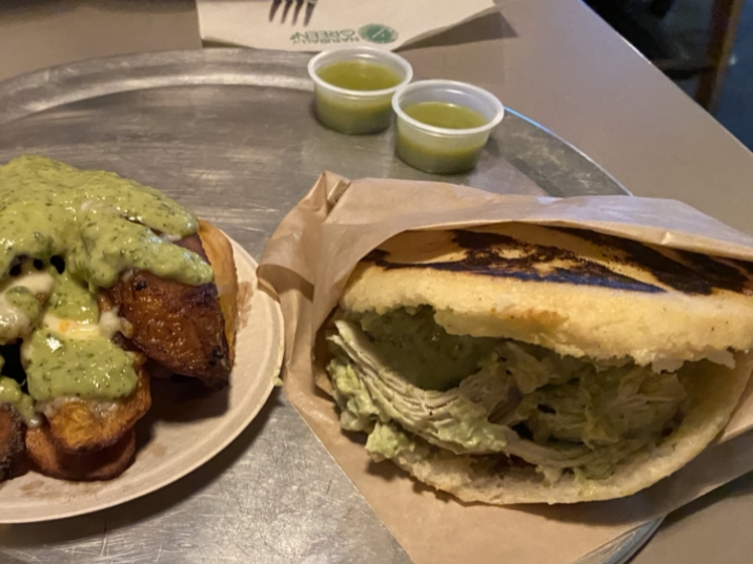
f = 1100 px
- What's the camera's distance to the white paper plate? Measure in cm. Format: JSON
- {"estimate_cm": 32.8}
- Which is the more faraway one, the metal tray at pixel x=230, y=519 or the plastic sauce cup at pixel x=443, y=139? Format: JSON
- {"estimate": "plastic sauce cup"}
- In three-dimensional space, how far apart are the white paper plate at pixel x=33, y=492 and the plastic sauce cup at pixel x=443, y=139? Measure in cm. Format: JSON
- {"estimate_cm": 24.8}
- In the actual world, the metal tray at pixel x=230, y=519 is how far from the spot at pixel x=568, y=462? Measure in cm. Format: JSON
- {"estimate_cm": 10.7}
